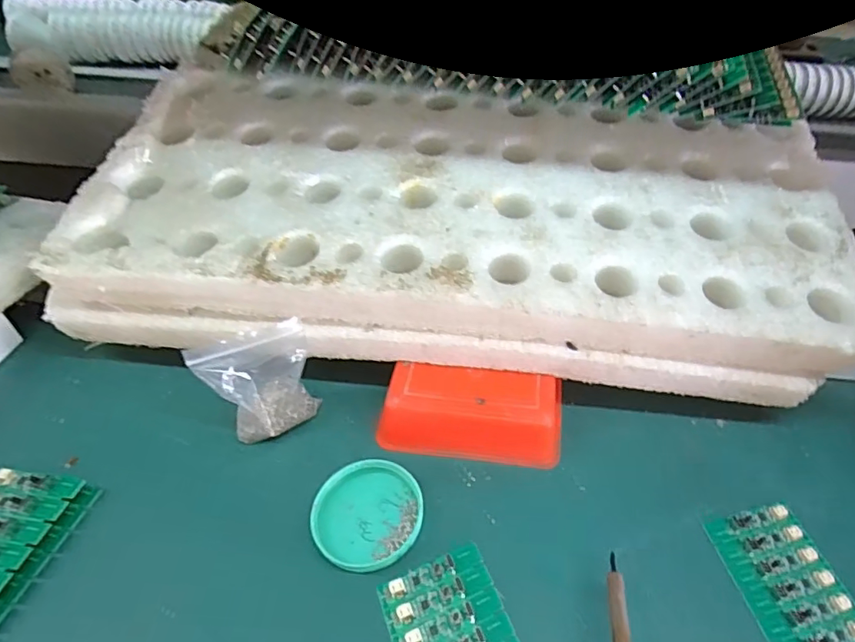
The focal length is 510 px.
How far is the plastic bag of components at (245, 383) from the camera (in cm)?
34.6
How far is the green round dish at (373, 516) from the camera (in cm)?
32.4
